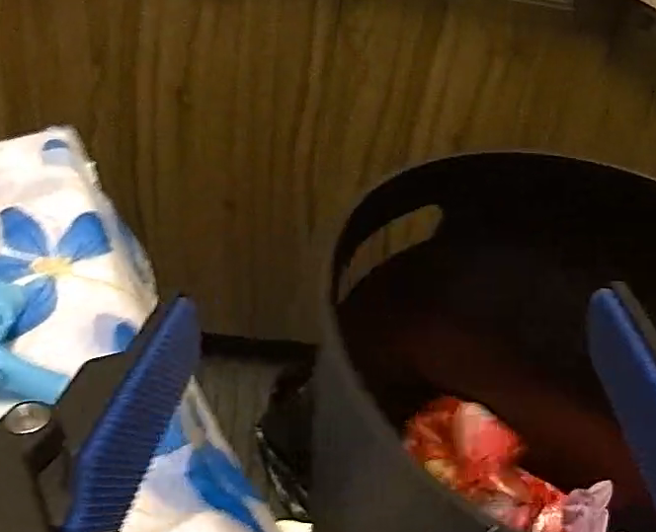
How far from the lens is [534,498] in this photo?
299mm

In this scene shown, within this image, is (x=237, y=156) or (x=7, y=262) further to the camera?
(x=237, y=156)

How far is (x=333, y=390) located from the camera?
17.3 centimetres

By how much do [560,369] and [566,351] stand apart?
1.2 cm

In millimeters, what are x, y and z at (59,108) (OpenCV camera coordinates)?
(-372, -198, 748)

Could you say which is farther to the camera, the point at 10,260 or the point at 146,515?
the point at 10,260

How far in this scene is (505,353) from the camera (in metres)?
0.332

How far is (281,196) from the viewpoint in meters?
0.829

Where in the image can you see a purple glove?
(591, 515)

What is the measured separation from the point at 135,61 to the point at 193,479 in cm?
62.2

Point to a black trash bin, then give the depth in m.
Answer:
(559, 224), 0.299 m

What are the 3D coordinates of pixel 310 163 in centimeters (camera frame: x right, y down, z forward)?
(-2.4, -13.6, 79.6)

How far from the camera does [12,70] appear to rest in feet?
2.345

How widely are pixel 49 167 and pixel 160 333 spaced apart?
1.052ft

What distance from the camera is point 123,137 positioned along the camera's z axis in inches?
30.48

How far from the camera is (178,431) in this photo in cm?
23.9

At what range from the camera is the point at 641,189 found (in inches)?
10.91

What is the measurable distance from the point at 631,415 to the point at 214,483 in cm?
17.8

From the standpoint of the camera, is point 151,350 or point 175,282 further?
point 175,282
